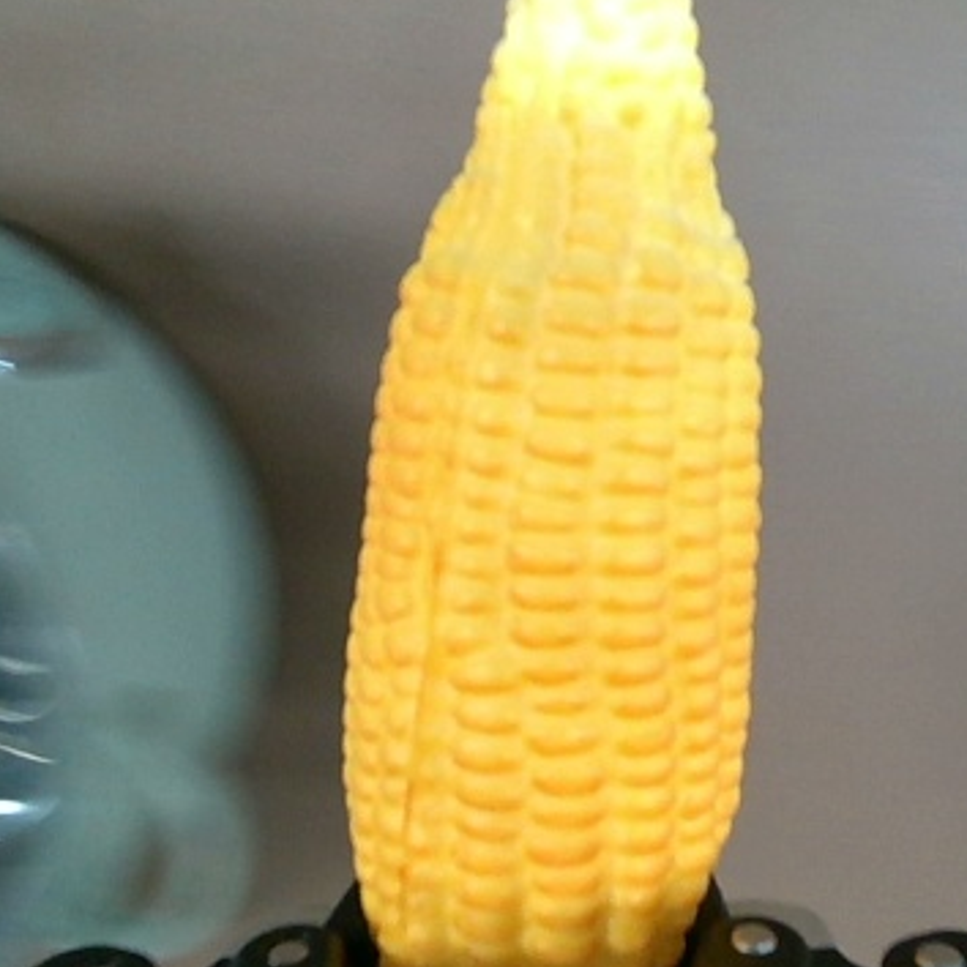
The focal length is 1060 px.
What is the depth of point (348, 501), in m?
0.384
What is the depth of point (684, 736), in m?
0.114
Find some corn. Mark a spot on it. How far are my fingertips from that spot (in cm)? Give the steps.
Where the fingertips would meet: at (546, 850), depth ~ 16.4 cm
Corn: at (550, 637), depth ~ 10.7 cm
Forward = object depth - fingertip depth = 10.7 - 16.4 = -5.7 cm
Right of the fingertips ~ 0.4 cm
Down from the fingertips ~ -4.2 cm
Total distance = sqrt(forward**2 + right**2 + down**2) = sqrt((-5.7)**2 + 0.4**2 + (-4.2)**2) = 7.1 cm
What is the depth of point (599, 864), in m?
0.112
